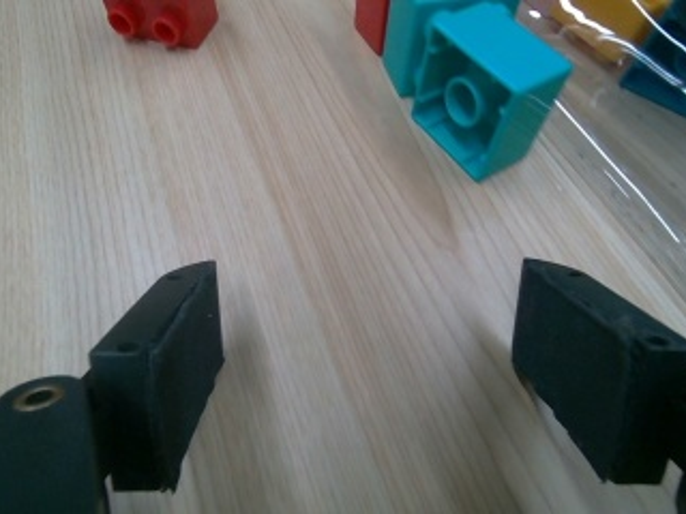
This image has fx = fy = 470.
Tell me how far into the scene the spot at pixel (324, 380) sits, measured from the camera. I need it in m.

About 0.102 metres.

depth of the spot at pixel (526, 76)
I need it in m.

I'd estimate 0.108 metres.

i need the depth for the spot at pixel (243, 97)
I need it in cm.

Close to 14.6 centimetres.

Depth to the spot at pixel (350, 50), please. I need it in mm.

The spot at pixel (350, 50) sits about 159 millimetres away.

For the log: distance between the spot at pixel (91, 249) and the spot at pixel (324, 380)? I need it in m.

roughly 0.068 metres

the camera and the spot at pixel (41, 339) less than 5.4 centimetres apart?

no

